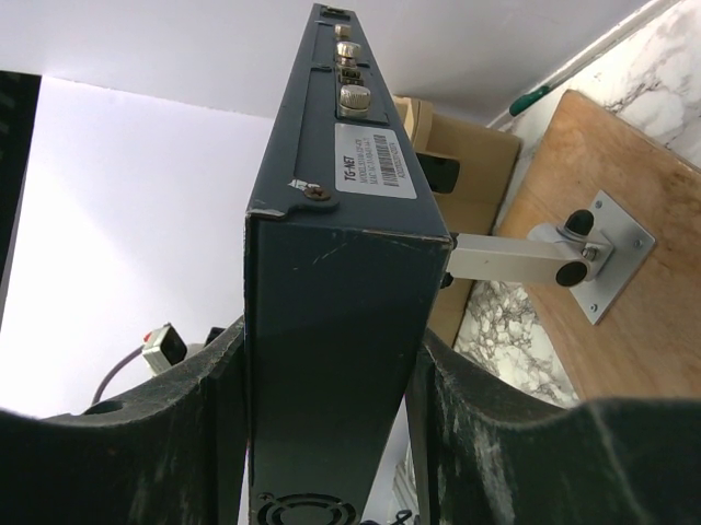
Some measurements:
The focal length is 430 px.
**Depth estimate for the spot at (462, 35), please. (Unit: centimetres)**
It's roughly 57.0cm from the lens.

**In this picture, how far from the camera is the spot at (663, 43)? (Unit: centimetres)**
The camera is 40.7cm from the spot at (663, 43).

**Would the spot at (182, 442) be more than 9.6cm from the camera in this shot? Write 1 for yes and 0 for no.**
0

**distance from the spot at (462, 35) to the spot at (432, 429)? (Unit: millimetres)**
Somewhere around 607mm.

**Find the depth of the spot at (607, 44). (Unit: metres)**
About 0.502m from the camera.

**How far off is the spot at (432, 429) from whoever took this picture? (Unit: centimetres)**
The depth is 8.5cm.

